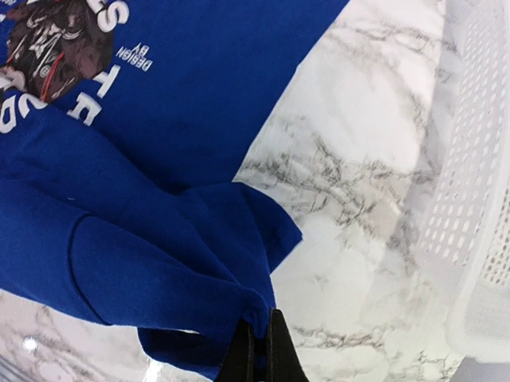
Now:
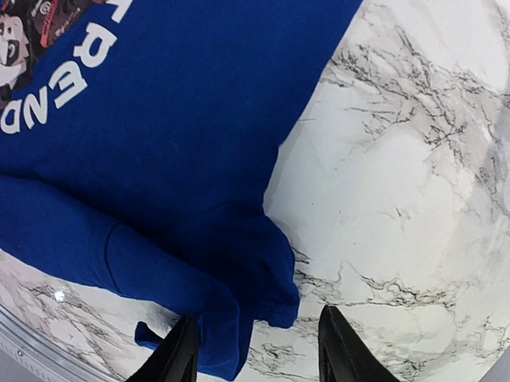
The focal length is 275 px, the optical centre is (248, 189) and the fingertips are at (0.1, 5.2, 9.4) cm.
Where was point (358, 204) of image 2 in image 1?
[283, 274]
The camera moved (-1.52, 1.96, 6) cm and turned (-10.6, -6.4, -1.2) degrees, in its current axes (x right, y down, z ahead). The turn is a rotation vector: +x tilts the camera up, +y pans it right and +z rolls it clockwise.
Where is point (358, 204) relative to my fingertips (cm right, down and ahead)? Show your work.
Match in image 1: (283, 274)
Lens distortion: too large to triangulate
Estimated depth ≈ 15.6 cm
Right of the camera ≈ 6.6 cm
Down from the camera ≈ 0.9 cm
From the fingertips = (right, down, depth) - fingertips = (6.6, 0.9, 15.6) - (0.1, 5.2, 9.4) = (6.5, -4.3, 6.2) cm
Between the fingers? no
